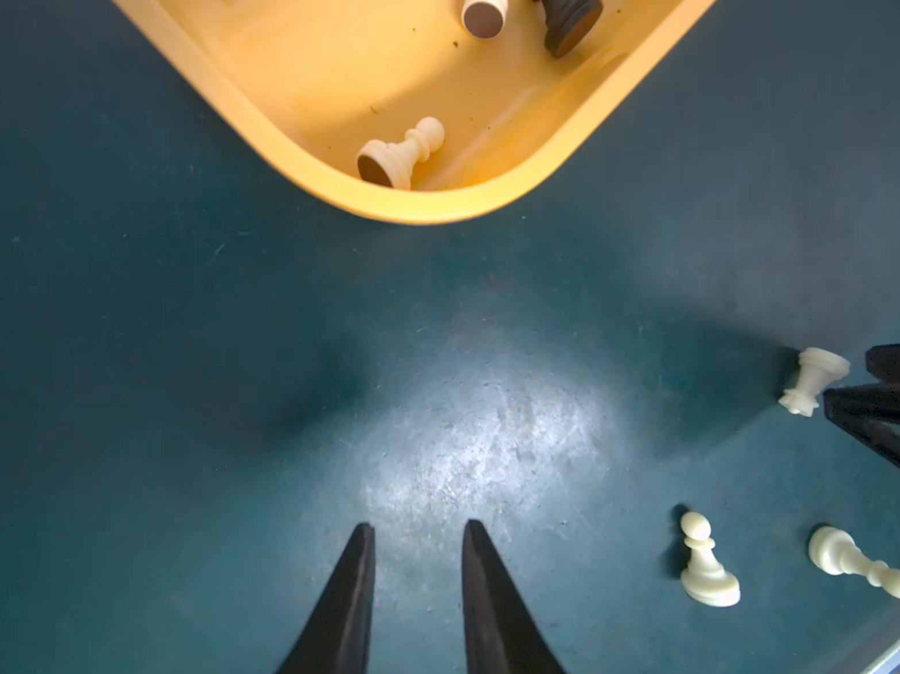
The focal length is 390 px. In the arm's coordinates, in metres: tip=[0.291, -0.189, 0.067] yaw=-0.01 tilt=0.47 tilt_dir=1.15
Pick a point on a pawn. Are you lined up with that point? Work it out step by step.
Pawn: pixel (711, 585)
Spot straight below the gripper: (389, 466)
Gap right in the picture ≈ 0.138 m
Gap up in the picture ≈ -0.056 m
Picture right, in the arm's axes = (cos(yaw), sin(yaw)) = (cos(-0.01), sin(-0.01)) = (1.000, -0.010)
Picture up, in the arm's axes = (-sin(yaw), cos(yaw)) = (0.010, 1.000)
Move = gap right * picture right + gap up * picture up = 0.138 * (1.000, -0.010) + (-0.056) * (0.010, 1.000) = (0.137, -0.057) m
Target = tip + move = (0.291, -0.189) + (0.137, -0.057) = (0.428, -0.246) m
Distance to move = sqrt(0.137^2 + (-0.057)^2) = 0.148 m
Lined up (within 0.02 m)? 0.148 >= 0.02, so no
